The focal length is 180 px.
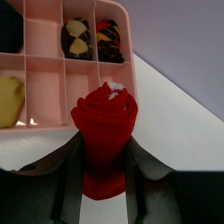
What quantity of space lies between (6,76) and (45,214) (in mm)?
320

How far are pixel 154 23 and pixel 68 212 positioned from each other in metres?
0.369

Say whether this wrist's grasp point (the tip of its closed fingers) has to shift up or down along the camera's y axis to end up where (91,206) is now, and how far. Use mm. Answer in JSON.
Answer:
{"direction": "down", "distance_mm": 163}

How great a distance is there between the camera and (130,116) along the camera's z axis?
0.118 m

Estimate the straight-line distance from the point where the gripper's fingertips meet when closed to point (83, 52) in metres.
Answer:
0.215

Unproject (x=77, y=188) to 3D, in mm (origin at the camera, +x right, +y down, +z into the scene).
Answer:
(-20, 45, 106)

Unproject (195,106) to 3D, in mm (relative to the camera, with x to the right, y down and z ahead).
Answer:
(231, -15, 503)

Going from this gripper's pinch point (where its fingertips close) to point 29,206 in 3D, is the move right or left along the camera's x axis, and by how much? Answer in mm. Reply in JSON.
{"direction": "left", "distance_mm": 19}

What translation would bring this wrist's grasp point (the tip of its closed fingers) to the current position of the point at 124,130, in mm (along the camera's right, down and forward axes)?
(13, -6, -31)

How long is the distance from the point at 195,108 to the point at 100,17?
0.339 m

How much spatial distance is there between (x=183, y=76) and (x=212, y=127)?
18.3 centimetres

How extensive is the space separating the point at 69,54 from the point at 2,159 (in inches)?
8.21

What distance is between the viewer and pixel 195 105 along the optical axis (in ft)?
1.651

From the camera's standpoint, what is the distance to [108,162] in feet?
0.423

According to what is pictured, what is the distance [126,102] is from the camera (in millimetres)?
124

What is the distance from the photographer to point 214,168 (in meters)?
0.491

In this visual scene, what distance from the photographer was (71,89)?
1.196 ft

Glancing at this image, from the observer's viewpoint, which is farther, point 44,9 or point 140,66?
point 140,66

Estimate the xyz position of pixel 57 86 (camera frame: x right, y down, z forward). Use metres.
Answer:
(-0.106, -0.049, 0.354)

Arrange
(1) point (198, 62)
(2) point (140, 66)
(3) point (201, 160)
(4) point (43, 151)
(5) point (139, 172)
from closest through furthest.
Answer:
1. (5) point (139, 172)
2. (4) point (43, 151)
3. (1) point (198, 62)
4. (2) point (140, 66)
5. (3) point (201, 160)

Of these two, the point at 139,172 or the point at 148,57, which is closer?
the point at 139,172

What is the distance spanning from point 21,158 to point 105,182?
23.3 centimetres

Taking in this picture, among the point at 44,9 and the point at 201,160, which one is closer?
the point at 44,9

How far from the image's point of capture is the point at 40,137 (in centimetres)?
33.2

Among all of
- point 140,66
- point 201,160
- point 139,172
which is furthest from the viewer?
point 201,160

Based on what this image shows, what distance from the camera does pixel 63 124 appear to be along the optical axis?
1.124 ft

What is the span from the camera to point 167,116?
1.500 ft
